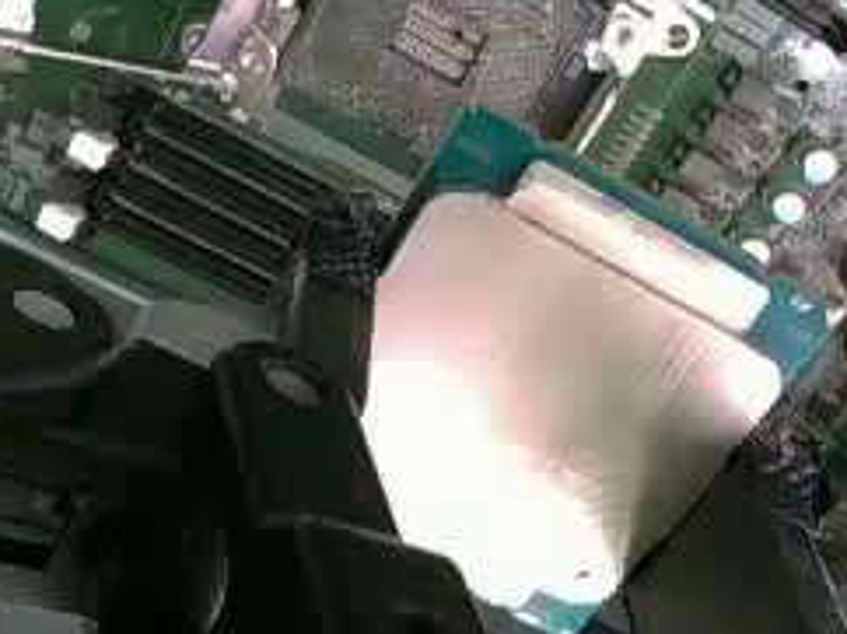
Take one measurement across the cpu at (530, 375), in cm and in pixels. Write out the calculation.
Physical size ≈ 4.2 cm
Opposite edges: (378, 281), (709, 485)
Size in pixels = sqrt((709 - 378)^2 + (485 - 281)^2) = 389 px
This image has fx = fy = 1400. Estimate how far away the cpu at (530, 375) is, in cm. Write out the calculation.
Distance = focal length * physical size / size in pixels = 1400 * 4.2 / 389 = 15.1 cm
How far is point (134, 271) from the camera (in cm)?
35.1
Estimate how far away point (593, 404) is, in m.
0.15
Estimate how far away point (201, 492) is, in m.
0.10
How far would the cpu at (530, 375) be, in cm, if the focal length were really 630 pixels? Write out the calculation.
Distance = focal length * physical size / size in pixels = 630 * 4.2 / 389 = 6.8 cm
